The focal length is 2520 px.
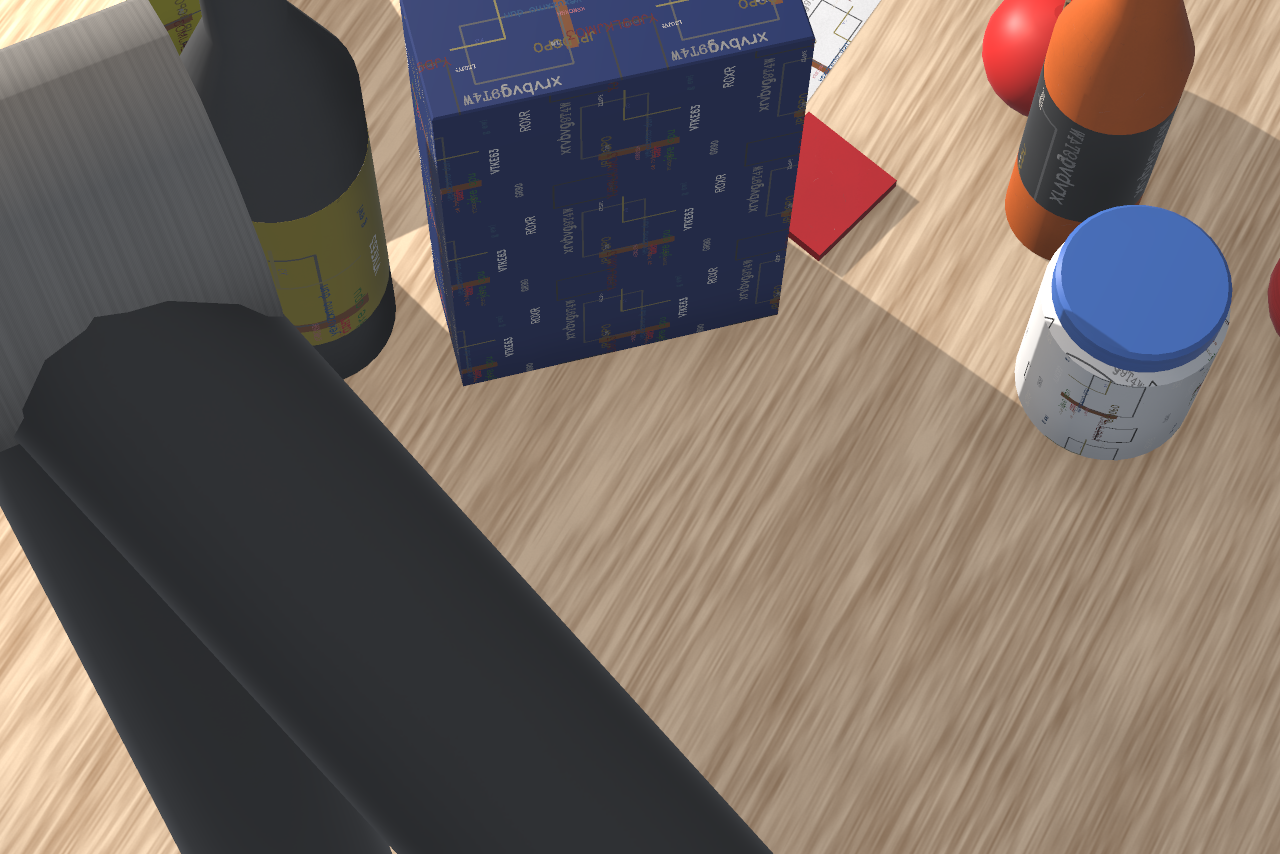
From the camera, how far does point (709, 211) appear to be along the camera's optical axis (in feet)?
3.45

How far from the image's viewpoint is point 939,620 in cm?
109.6

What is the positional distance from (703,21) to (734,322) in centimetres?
22.7

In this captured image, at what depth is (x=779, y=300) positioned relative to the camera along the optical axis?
1144 millimetres

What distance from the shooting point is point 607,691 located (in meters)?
0.49

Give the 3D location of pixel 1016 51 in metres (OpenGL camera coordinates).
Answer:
(0.173, 0.173, -1.159)

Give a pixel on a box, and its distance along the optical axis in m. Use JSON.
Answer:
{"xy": [604, 168], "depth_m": 0.997}

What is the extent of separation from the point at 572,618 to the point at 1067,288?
0.836ft

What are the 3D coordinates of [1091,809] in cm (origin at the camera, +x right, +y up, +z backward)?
(19.0, -16.1, -106.2)

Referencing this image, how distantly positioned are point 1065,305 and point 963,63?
211mm

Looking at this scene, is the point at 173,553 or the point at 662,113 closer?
the point at 173,553

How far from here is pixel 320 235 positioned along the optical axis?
1023 mm

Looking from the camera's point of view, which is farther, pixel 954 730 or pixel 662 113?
pixel 954 730

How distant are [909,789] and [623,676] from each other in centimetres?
13.1

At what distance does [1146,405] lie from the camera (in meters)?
1.07

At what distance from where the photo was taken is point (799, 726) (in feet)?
3.53

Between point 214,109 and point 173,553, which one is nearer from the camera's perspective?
point 173,553

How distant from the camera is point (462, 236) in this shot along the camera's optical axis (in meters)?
1.02
